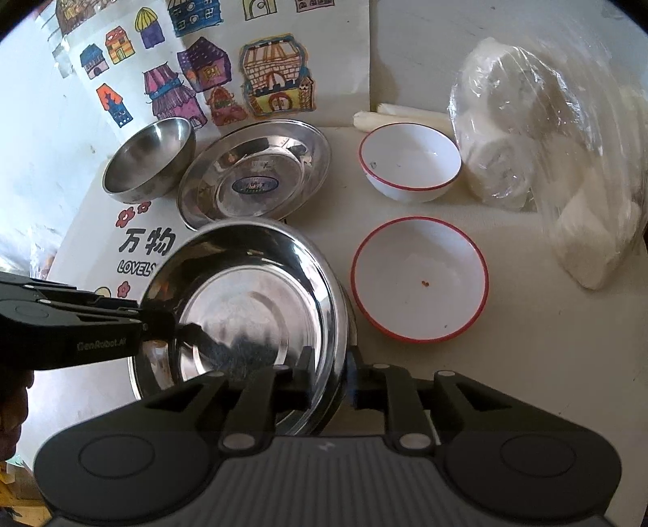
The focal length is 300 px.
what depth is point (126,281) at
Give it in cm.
I'd say 25.5 cm.
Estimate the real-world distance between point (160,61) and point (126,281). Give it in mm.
Just about 253 mm.
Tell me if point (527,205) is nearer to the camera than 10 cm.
No.
